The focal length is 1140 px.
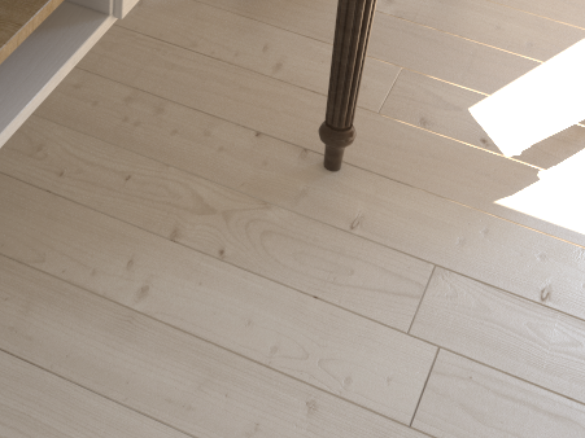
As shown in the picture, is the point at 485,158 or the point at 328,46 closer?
the point at 485,158

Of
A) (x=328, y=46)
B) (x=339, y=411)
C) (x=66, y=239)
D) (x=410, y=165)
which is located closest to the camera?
(x=339, y=411)

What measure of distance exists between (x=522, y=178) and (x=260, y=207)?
0.34m

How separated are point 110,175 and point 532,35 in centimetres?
68

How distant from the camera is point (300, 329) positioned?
4.14 feet

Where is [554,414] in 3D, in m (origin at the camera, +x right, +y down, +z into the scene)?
(0.26, 0.19, 1.23)

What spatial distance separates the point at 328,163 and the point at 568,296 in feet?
1.03

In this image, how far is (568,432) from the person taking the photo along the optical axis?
1219mm

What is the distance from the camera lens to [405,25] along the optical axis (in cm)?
168

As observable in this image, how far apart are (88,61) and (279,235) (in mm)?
391

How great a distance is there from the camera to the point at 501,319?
1310 mm

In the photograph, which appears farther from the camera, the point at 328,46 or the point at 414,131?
the point at 328,46

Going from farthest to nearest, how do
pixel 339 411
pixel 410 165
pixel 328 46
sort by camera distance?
pixel 328 46, pixel 410 165, pixel 339 411

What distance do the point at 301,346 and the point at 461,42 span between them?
2.03 ft

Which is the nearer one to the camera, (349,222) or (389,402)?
(389,402)

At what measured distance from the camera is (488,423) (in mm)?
1212

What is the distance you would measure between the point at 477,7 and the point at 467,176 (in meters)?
0.38

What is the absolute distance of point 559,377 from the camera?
1266mm

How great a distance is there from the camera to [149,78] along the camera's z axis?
1.52m

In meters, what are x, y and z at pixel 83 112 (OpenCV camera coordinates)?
(-0.27, -0.14, 1.46)

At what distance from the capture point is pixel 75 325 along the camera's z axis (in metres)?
1.22

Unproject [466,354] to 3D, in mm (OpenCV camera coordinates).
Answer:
(181, 141, 1269)

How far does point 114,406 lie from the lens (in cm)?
116
